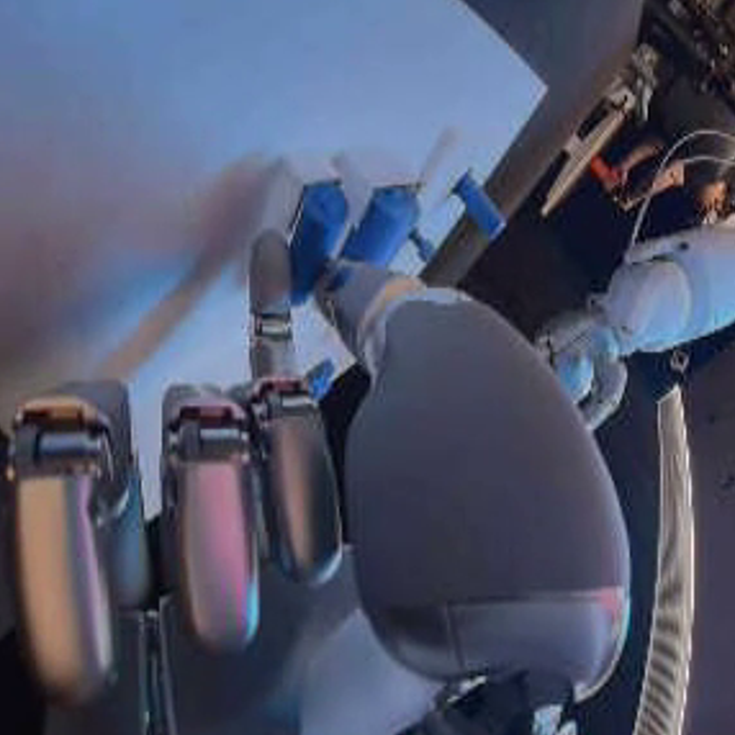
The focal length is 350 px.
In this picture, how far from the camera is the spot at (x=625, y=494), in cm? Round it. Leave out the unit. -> 152
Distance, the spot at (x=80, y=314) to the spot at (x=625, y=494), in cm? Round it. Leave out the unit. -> 213
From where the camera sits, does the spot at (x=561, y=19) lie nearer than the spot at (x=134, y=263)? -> No.
